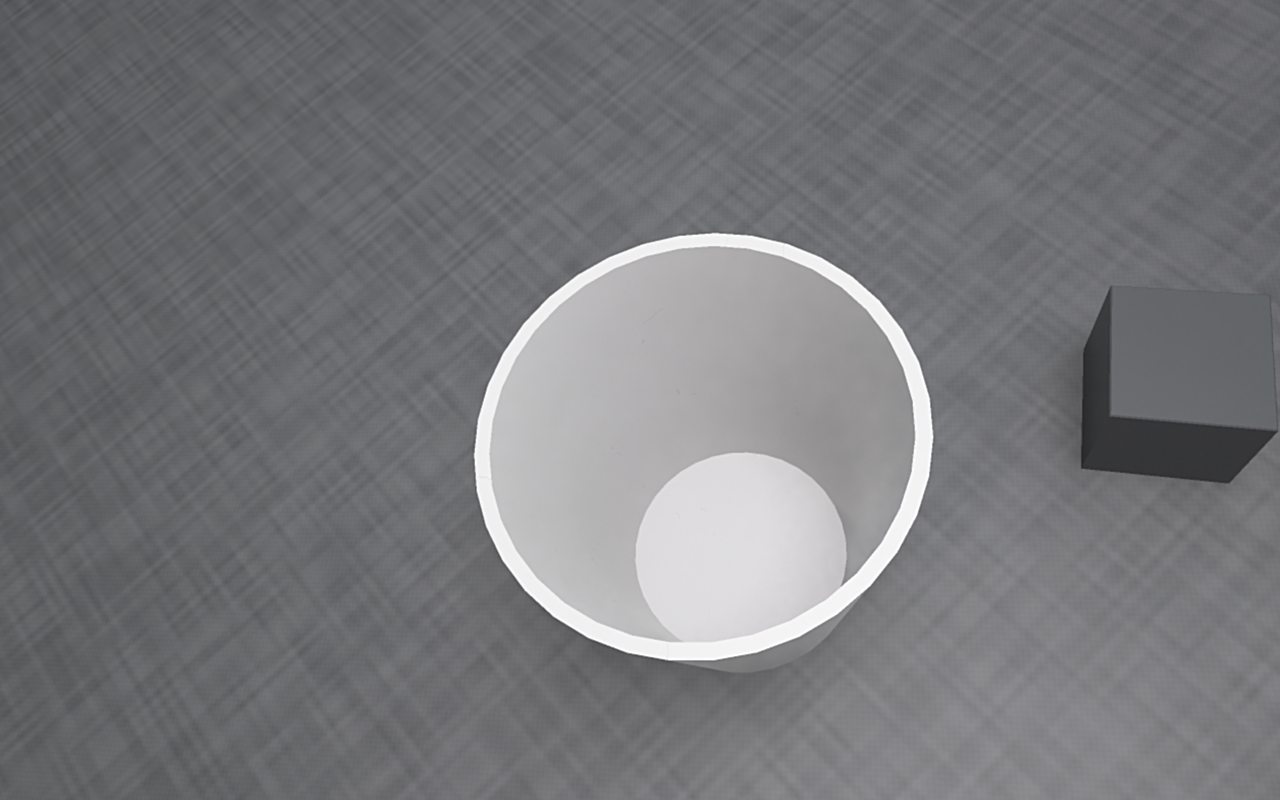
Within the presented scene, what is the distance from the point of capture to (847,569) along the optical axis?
0.257 metres

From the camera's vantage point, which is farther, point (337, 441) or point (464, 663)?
point (337, 441)

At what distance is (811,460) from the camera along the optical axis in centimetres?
26.7

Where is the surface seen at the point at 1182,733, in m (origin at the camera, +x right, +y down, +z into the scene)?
(0.124, 0.076, 0.237)

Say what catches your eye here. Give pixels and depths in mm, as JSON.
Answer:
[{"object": "cube", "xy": [1178, 383], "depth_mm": 235}]

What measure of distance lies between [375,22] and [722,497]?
0.232 m

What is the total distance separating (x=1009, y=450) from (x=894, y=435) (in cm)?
8.1

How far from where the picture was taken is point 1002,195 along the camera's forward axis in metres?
0.304

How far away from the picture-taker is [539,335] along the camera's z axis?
8.43 inches

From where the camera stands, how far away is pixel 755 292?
222 millimetres

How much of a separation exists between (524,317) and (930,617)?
0.482 ft

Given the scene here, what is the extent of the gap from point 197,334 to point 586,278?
0.599 feet

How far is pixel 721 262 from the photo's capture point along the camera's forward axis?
0.710ft

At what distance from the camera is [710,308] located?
0.230 meters

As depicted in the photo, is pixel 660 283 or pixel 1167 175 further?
pixel 1167 175

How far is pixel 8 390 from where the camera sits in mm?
344

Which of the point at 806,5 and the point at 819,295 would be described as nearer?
the point at 819,295

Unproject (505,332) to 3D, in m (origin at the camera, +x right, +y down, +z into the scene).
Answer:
(-0.041, -0.021, 0.317)
